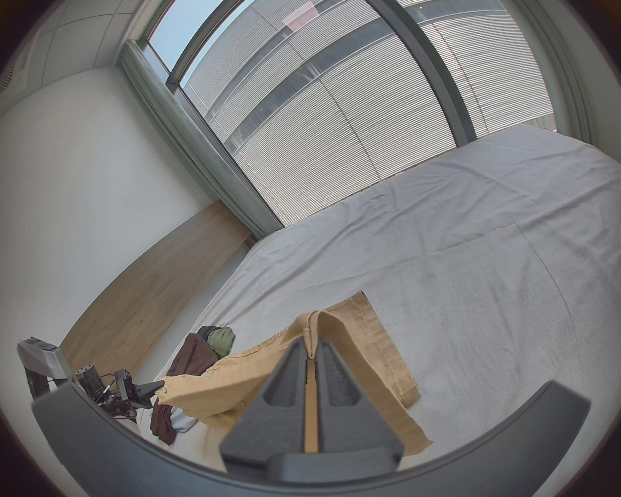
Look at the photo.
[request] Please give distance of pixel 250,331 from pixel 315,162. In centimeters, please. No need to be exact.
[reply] ~100 cm
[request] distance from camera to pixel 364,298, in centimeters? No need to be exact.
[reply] ~34 cm
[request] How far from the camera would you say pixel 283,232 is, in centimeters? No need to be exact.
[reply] ~120 cm
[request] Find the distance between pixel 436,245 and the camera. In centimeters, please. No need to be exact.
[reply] ~33 cm
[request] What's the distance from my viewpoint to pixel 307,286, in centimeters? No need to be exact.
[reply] ~51 cm
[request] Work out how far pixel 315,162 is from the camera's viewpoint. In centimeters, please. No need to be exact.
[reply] ~104 cm
